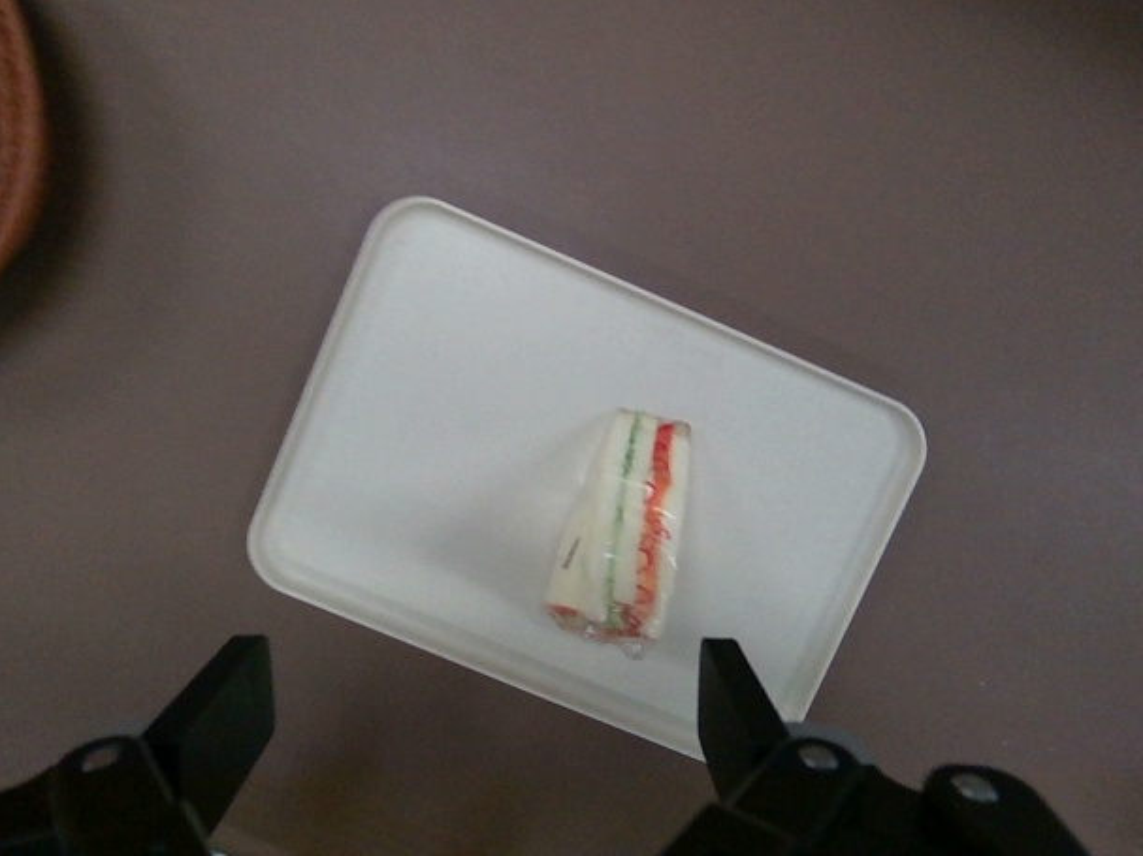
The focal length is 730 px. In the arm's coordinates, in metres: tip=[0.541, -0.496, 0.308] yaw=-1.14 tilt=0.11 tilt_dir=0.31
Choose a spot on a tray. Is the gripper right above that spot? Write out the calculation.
Tray: pixel (445, 424)
Going straight down, the gripper lands at: (518, 469)
Offset right in the picture ≈ -0.045 m
Offset up in the picture ≈ 0.029 m
Picture right, in the arm's axes = (cos(yaw), sin(yaw)) = (cos(-1.14), sin(-1.14)) = (0.418, -0.909)
Picture up, in the arm's axes = (-sin(yaw), cos(yaw)) = (0.909, 0.418)
Move = offset right × picture right + offset up × picture up = -0.045 × (0.418, -0.909) + 0.029 × (0.909, 0.418) = (0.008, 0.053) m
Target = tip + move = (0.541, -0.496) + (0.008, 0.053) = (0.549, -0.443) m
Length of the move = √(0.008² + 0.053²) = 0.054 m
Lined up (within 0.02 m)? 0.054 ≥ 0.02, so no
